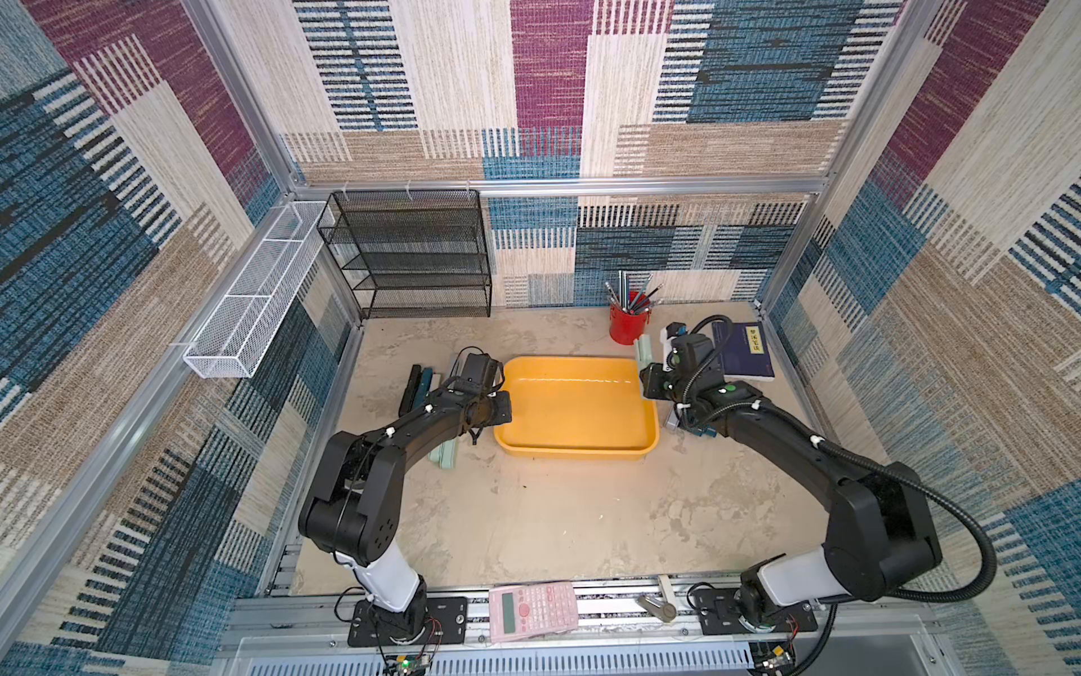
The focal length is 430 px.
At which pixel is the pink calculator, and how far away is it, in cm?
(524, 608), 75.1 cm
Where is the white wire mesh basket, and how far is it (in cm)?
(234, 334), 72.2 cm
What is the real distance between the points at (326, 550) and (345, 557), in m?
0.023
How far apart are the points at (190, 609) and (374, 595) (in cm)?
34.6
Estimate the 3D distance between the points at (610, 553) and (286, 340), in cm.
81.5
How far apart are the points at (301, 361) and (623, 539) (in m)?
0.818
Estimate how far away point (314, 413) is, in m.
1.052
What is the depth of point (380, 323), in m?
1.206
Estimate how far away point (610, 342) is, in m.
1.159
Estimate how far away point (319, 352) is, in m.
1.079
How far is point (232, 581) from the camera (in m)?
0.770
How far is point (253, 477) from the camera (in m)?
0.826
